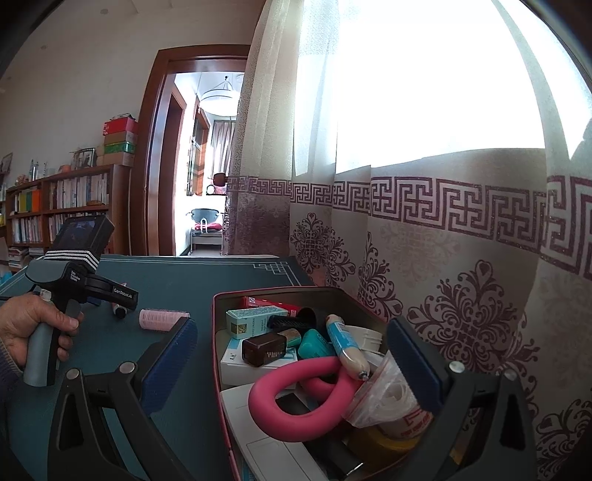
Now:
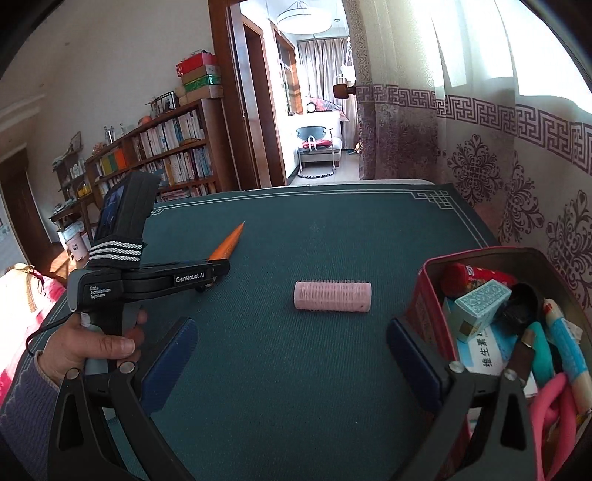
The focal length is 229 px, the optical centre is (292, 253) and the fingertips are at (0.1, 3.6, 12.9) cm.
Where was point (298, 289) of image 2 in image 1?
[142, 314]
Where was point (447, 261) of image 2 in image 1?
[239, 296]
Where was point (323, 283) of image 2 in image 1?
[159, 311]
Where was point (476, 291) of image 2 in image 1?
[249, 309]
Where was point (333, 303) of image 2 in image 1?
[163, 324]
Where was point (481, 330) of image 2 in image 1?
[251, 332]
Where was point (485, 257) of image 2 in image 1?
[279, 295]
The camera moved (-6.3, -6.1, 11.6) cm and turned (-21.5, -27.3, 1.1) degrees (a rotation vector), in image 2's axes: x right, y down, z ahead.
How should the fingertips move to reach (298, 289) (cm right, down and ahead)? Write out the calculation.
In image 1: (142, 314)
Lens distortion: too large to triangulate
Depth by eye ≈ 20.7 cm
Right of the camera = (x - centre x) * depth / focal length = (298 - 292) * 20.7 / 229 = 0.5 cm
Down from the camera = (y - centre y) * depth / focal length = (289 - 253) * 20.7 / 229 = 3.3 cm
Offset = (right, down, depth) - fingertips = (0.5, 3.3, 20.7) - (0.1, 3.6, 12.9) = (0.4, -0.3, 7.8) cm
Is that point where the fingertips would close? no
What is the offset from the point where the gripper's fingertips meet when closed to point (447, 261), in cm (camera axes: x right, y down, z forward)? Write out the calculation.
In image 1: (239, 296)
Lens distortion: too large to triangulate
Depth by eye ≈ 16.0 cm
Right of the camera ≈ 13.0 cm
Down from the camera ≈ 0.6 cm
Offset = (right, down, depth) - fingertips = (13.0, 0.6, 16.0) - (0.1, 3.6, 12.9) = (12.9, -3.0, 3.1) cm
Is that point where the fingertips would close? no
